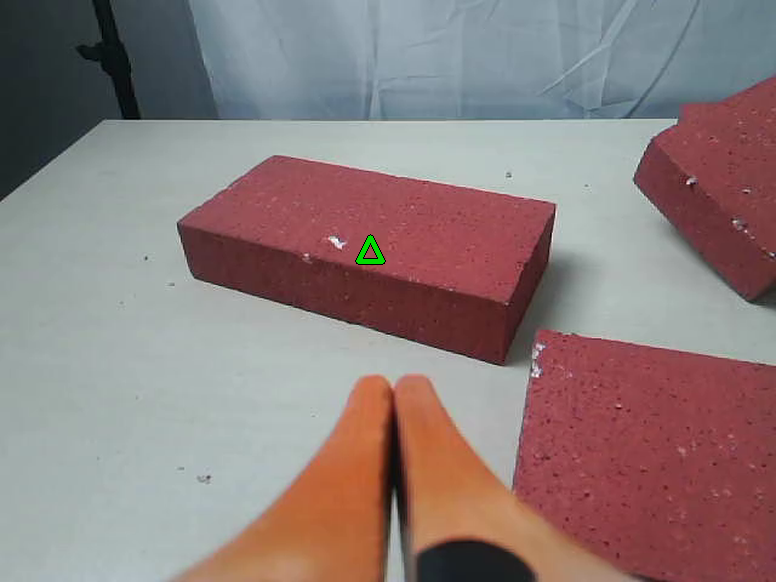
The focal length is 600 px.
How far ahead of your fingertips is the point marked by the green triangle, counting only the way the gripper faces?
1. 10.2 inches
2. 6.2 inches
1. 10.2 inches

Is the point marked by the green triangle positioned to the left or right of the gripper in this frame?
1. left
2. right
1. left

